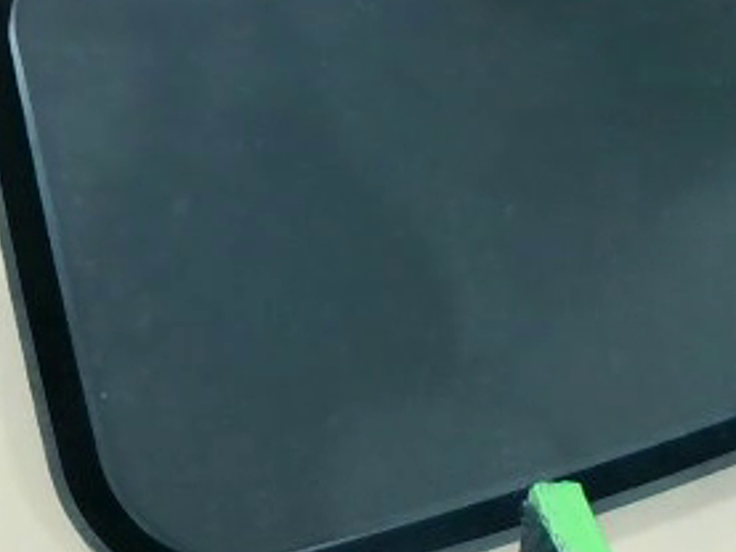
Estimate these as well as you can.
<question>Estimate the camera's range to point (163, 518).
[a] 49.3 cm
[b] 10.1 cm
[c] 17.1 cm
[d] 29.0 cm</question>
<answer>[d] 29.0 cm</answer>
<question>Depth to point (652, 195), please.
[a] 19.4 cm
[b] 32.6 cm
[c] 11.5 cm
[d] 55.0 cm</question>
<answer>[b] 32.6 cm</answer>
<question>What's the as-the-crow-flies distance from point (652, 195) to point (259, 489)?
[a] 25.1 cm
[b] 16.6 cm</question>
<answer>[b] 16.6 cm</answer>
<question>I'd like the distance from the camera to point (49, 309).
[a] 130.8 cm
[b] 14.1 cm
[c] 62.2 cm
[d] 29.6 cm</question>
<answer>[d] 29.6 cm</answer>
